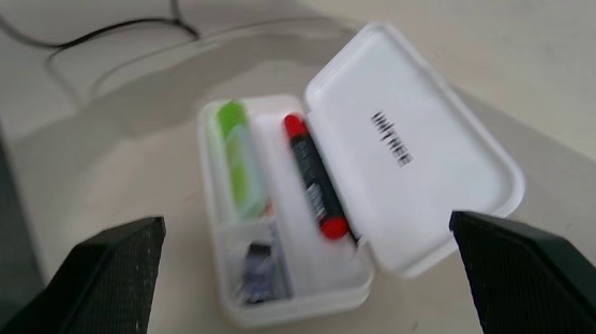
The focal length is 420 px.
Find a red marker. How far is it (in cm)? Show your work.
Position in the image: (314, 175)
Edge pixels: (305, 186), (329, 176)
Span in the image = √((329 - 305)² + (186 - 176)²) = 26 px
Actual span ≈ 1.7 cm
Depth = focal length × actual span / span in the image = 420 × 1.7 / 26 = 27.5 cm
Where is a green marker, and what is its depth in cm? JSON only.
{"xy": [240, 160], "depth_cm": 27.5}
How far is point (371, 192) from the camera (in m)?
0.25
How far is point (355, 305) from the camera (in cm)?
23.8
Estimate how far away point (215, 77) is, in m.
0.40
